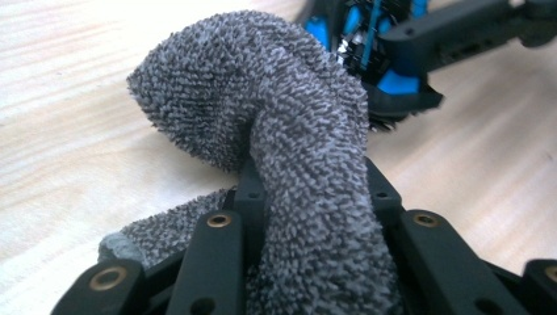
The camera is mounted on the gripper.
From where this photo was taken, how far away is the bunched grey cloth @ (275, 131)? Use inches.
2.9
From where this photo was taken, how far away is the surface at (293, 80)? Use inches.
3.1
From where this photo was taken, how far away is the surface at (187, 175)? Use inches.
4.6
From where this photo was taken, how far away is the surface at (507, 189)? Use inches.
5.6
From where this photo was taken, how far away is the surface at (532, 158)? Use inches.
6.0
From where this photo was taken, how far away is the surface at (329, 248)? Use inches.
2.3
